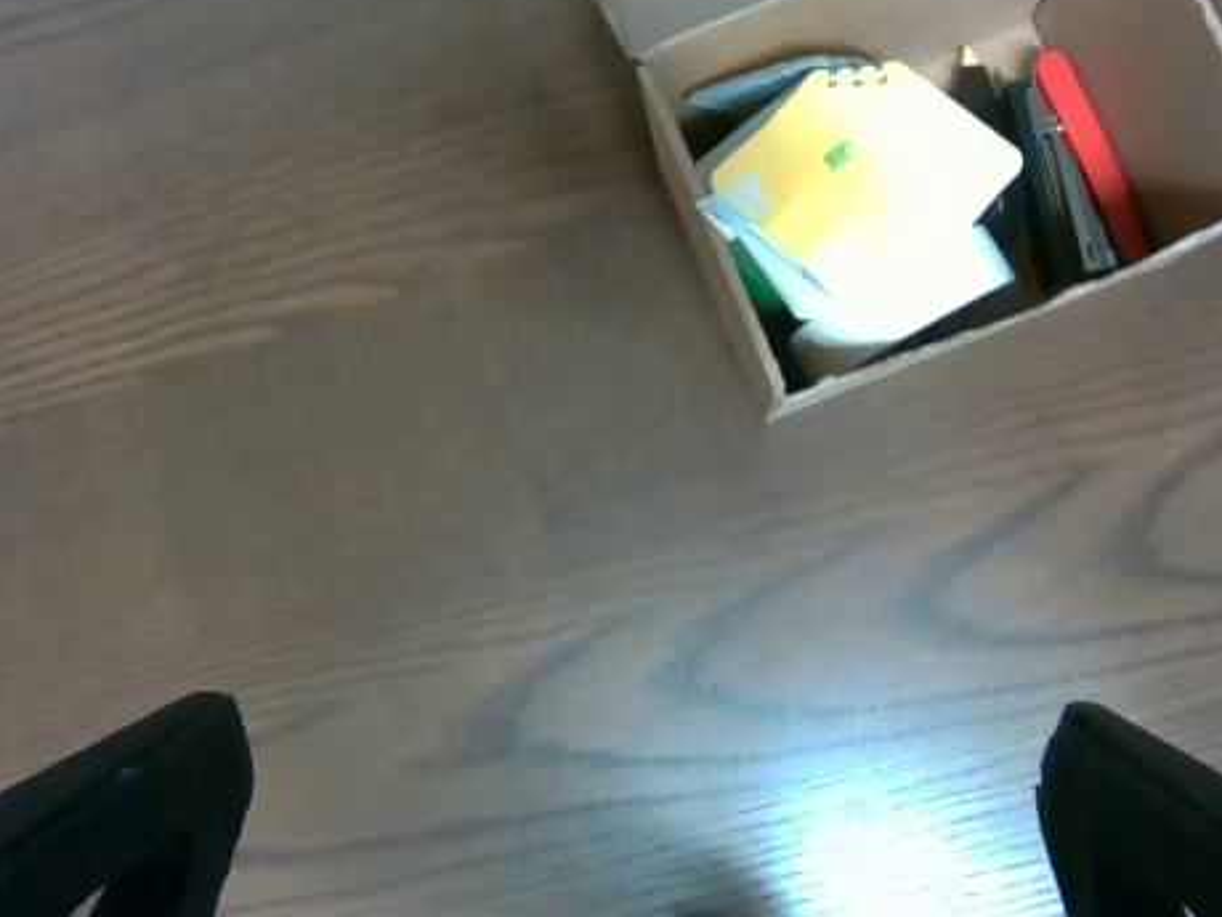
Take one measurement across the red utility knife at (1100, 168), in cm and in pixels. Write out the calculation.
True size ≈ 9.9 cm
Edge pixels: (1044, 53), (1143, 256)
Apparent size = √((1143 - 1044)² + (256 - 53)²) = 226 px
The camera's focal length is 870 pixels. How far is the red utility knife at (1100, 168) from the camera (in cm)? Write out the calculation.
Depth = focal length × true size / apparent size = 870 × 9.9 / 226 = 38.1 cm
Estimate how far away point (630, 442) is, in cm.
40.4
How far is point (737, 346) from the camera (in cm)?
38.3
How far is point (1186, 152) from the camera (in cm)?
32.8
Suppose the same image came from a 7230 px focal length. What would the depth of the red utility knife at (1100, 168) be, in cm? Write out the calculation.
Depth = focal length × true size / apparent size = 7230 × 9.9 / 226 = 316.7 cm
